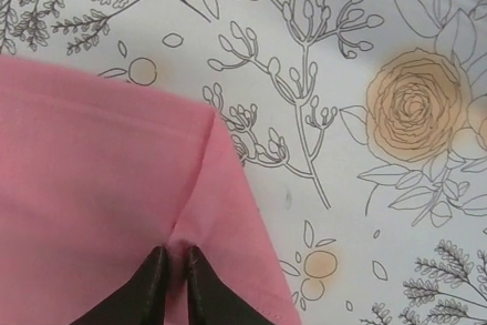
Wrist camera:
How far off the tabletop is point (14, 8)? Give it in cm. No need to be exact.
around 0cm
